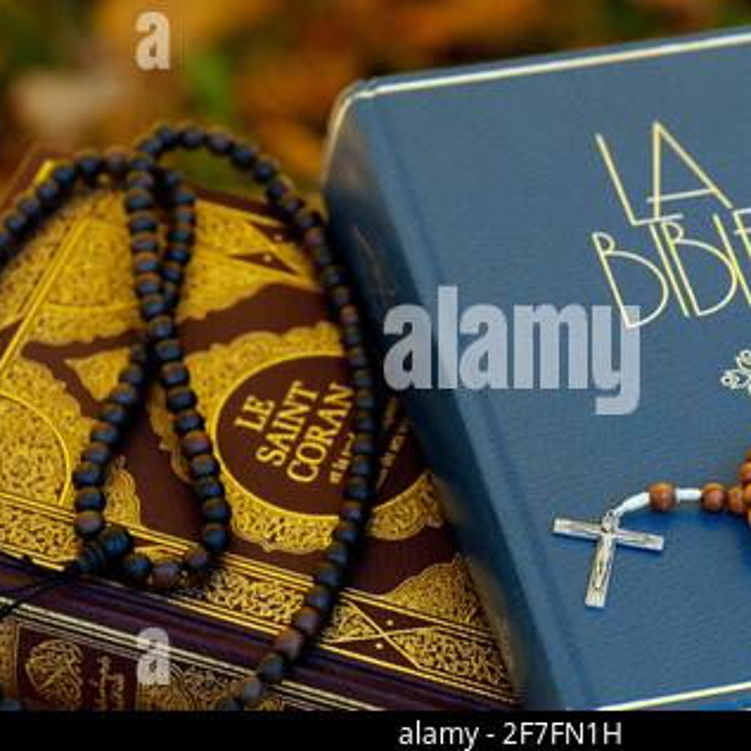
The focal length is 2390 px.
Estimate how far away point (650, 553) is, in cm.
59.2
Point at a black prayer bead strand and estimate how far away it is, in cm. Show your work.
Pixel: (361, 399)
Opposite edges: (242, 143), (299, 659)
Span in pixels = sqrt((299 - 242)^2 + (659 - 143)^2) = 519 px
Real span ≈ 13.7 cm
Distance from the camera = focal length * real span / span in pixels = 2390 * 13.7 / 519 = 63.1 cm
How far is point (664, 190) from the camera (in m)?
0.649
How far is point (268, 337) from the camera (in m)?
0.669
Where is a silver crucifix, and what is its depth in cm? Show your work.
Pixel: (605, 550)
Opposite edges: (588, 605), (614, 512)
Span in pixels = sqrt((614 - 588)^2 + (605 - 512)^2) = 97 px
Real span ≈ 2.4 cm
Distance from the camera = focal length * real span / span in pixels = 2390 * 2.4 / 97 = 59.1 cm
